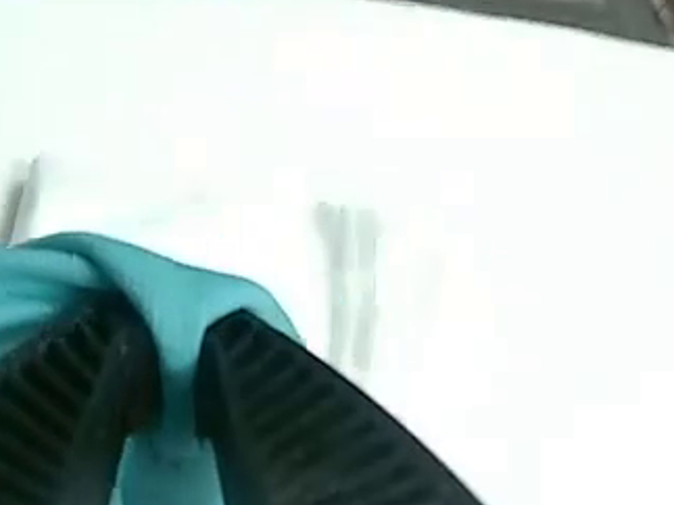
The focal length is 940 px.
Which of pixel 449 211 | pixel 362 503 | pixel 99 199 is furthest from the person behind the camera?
pixel 449 211

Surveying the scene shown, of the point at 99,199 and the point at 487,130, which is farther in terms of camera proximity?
the point at 487,130

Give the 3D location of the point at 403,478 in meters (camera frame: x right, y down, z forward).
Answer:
(0.006, 0.022, 0.097)

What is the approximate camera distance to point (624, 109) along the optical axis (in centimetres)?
52.9

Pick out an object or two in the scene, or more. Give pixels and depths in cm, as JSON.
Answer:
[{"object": "folded white shirt", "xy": [374, 276], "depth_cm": 40.6}]

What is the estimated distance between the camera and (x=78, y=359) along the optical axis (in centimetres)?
11.3

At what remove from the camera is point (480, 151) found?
1.567 feet

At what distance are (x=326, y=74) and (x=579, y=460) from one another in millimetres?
209

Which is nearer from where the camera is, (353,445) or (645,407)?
(353,445)

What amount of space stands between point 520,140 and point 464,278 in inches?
3.74

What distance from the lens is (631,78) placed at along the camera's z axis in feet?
1.780

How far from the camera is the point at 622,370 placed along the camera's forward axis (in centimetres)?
44.3

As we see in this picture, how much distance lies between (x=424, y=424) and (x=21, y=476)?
310 millimetres

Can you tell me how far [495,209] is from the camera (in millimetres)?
462

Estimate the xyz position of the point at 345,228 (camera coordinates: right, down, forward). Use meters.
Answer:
(0.004, -0.010, 0.409)

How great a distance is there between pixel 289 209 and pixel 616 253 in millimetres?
173

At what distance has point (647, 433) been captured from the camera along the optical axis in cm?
43.1

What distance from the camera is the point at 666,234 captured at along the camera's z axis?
1.621ft
